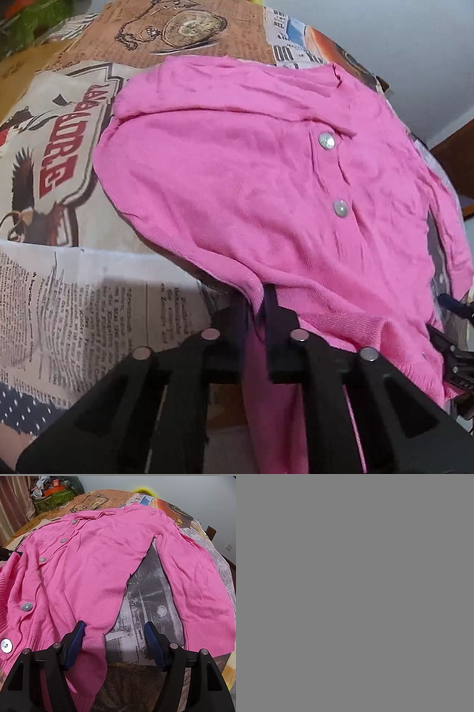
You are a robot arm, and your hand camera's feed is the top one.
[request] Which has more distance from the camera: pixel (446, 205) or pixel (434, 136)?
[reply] Pixel (434, 136) lies farther out.
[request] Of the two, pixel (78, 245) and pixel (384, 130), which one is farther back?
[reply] The more distant is pixel (384, 130).
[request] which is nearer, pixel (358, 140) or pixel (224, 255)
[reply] I'd say pixel (224, 255).
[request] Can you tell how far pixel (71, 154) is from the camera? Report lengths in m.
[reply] Maybe 0.126 meters.
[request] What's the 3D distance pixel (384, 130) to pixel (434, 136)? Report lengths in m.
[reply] The distance is about 2.236 meters.
